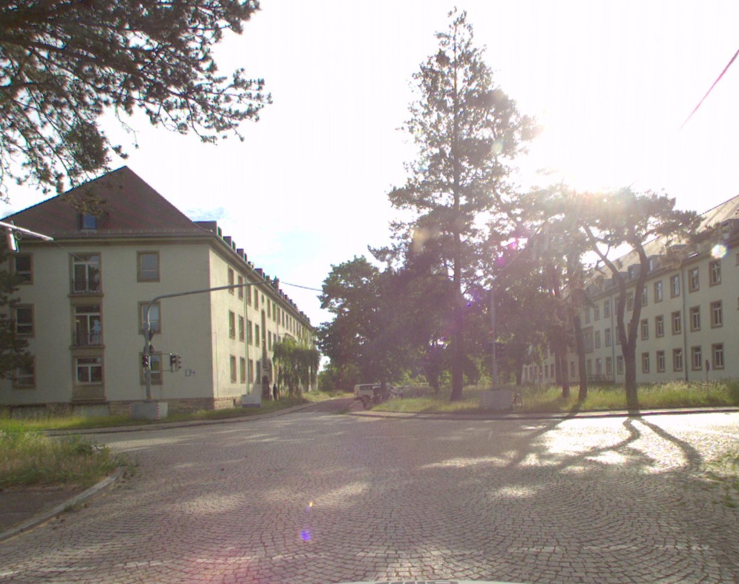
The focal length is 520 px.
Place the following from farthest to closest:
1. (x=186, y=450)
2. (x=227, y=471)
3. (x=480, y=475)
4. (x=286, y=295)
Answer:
(x=286, y=295), (x=186, y=450), (x=227, y=471), (x=480, y=475)

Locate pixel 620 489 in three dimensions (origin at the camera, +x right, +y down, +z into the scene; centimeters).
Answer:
(352, 270, 675)

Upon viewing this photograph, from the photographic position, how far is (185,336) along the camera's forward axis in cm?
3699

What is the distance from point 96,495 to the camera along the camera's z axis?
7839 millimetres

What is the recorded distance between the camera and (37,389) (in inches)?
1438

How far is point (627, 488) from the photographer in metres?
6.79

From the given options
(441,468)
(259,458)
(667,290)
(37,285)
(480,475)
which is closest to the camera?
(480,475)

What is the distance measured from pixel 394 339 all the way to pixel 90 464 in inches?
812

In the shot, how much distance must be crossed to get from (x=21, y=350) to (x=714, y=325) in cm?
5176

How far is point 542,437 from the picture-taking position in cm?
1358

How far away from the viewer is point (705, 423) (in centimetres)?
1591

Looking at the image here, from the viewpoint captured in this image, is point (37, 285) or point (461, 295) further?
point (37, 285)

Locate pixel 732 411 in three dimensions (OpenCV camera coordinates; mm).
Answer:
(15713, 5001, 21008)

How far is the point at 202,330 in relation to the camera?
37072 mm

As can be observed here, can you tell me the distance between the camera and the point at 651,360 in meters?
52.3

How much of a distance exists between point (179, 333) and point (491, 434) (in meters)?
27.7

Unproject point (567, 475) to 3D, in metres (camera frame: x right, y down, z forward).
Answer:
(3.26, 2.96, 8.04)

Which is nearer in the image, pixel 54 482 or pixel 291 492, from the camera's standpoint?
pixel 291 492

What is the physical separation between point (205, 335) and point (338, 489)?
31497 millimetres

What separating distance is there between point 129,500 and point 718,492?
8.36 meters

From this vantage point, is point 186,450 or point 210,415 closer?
point 186,450

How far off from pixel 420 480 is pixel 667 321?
5081cm

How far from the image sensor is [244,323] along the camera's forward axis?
46237 millimetres
